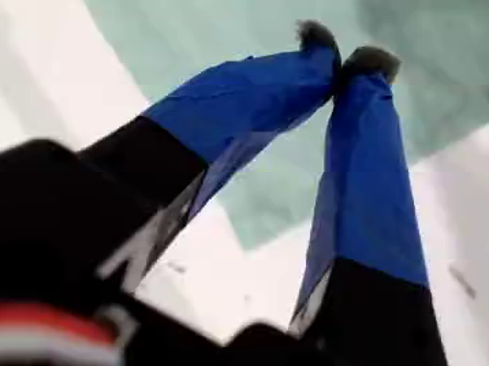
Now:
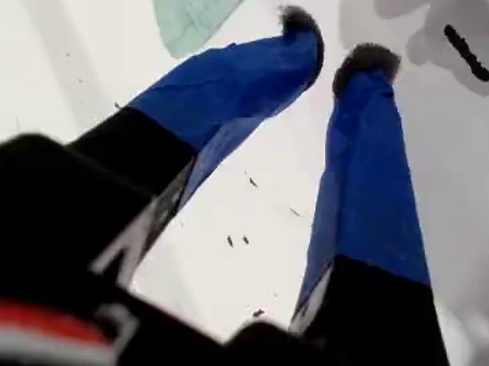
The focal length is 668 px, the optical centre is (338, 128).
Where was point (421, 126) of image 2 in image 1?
[467, 265]
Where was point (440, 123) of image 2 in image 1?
[480, 265]
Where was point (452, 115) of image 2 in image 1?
out of view
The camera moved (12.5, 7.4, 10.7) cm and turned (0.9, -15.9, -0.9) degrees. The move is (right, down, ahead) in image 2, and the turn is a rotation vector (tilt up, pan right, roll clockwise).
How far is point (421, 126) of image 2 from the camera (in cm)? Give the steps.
Match in image 1: (467, 265)
Lens distortion: small
Without the rotation = (467, 265) rotated by (-0.9, 15.9, 0.9) degrees = (674, 294)
Parallax in x = 674 − 421 = 253 px
Pixels from centre = 674 − 338 = 336 px
Depth = (focal length × move right − pixels from centre × move ahead) / parallax = (668 × 12.5 − 336 × 10.7) / 253 = (8350 − 3595.2) / 253 = 4754.8 / 253 = 18.8 cm
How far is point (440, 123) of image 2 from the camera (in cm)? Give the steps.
Match in image 1: (480, 265)
Lens distortion: small
Without the rotation = (480, 265) rotated by (-0.9, 15.9, 0.9) degrees = (690, 295)
Parallax in x = 690 − 440 = 250 px
Pixels from centre = 690 − 338 = 352 px
Depth = (focal length × move right − pixels from centre × move ahead) / parallax = (668 × 12.5 − 352 × 10.7) / 250 = (8350 − 3766.4) / 250 = 4583.6 / 250 = 18.3 cm
